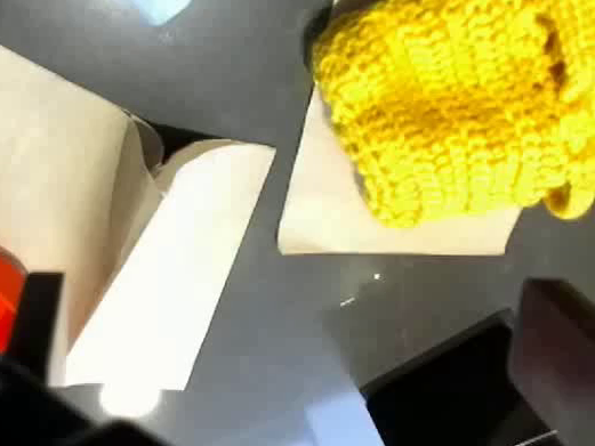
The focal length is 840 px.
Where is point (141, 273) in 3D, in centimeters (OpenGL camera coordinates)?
(-7.8, -2.5, -41.2)

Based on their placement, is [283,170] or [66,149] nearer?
[66,149]

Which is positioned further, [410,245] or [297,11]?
[410,245]

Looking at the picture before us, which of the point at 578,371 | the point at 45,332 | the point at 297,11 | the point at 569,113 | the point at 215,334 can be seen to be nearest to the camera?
the point at 45,332

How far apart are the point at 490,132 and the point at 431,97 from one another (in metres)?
0.030

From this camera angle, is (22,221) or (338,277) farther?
(338,277)

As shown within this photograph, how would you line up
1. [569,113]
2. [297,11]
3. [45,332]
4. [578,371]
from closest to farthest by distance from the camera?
1. [45,332]
2. [578,371]
3. [297,11]
4. [569,113]

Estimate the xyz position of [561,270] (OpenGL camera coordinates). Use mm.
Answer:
(147, -27, -516)

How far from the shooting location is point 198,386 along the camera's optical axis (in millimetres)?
488

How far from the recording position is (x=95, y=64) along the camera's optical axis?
36.0 centimetres

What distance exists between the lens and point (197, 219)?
0.415m

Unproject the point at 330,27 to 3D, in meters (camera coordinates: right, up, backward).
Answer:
(0.013, 0.085, -0.375)

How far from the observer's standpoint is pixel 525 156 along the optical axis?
40.9 cm

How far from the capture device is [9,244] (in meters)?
0.397

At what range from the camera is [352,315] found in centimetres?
48.9

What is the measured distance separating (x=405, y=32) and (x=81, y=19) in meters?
0.137

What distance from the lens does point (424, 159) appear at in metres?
0.390

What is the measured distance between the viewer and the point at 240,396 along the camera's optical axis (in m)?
0.503

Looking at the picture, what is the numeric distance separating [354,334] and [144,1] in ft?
0.802

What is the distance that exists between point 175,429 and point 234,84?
8.92 inches

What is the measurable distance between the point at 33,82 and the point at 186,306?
15.1 centimetres

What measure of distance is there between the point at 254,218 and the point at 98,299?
9.0cm

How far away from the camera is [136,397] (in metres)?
0.479
